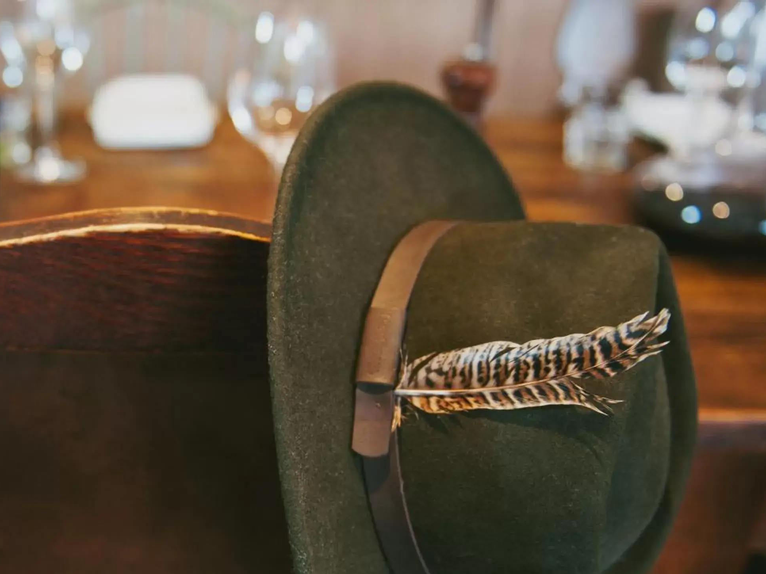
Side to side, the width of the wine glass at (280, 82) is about 8.0 centimetres.
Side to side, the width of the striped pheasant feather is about 2.9 centimetres.
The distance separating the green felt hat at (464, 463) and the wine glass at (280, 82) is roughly 59.1 centimetres.
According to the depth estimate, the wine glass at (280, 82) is 114.3 centimetres from the camera.
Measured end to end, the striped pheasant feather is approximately 12.6 centimetres.
